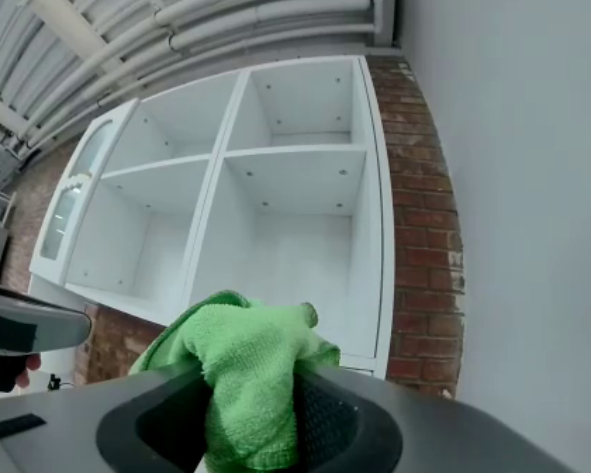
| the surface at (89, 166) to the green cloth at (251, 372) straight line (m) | 0.778 |
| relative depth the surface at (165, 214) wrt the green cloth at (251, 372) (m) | 0.572 |
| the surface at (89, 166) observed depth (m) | 0.459 |
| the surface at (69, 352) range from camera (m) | 0.381 |
